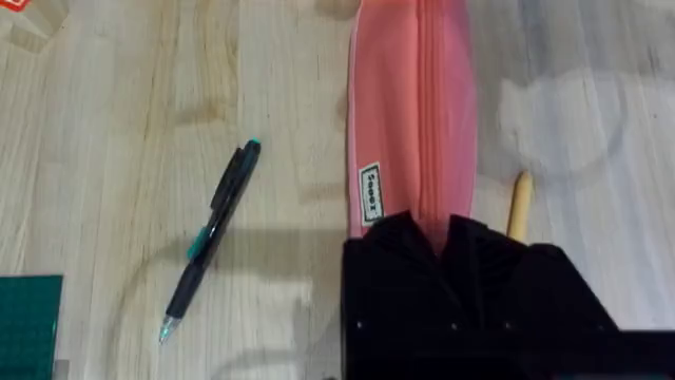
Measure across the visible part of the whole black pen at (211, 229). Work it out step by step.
True size ≈ 14.7 cm
Endpoints: (159, 341), (254, 138)
Apparent size = √((254 - 159)² + (341 - 138)²) = 224 px
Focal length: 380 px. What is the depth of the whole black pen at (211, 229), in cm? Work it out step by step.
Depth = focal length · true size / apparent size = 380 · 14.7 / 224 = 24.9 cm
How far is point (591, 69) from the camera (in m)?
0.312
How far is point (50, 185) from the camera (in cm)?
26.6
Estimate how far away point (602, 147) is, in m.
0.297
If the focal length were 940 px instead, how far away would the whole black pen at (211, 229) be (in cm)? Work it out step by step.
Depth = focal length · true size / apparent size = 940 · 14.7 / 224 = 61.7 cm
